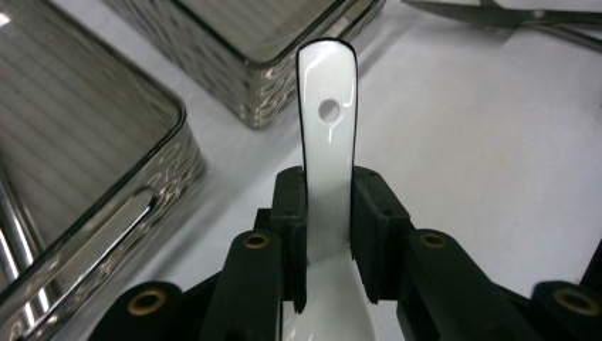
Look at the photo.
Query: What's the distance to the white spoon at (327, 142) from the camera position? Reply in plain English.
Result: Maybe 8.2cm.
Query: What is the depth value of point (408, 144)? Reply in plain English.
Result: Around 21.8cm.
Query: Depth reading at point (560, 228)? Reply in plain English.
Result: I'd say 21.8cm.
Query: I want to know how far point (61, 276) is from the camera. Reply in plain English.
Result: 12.0cm.
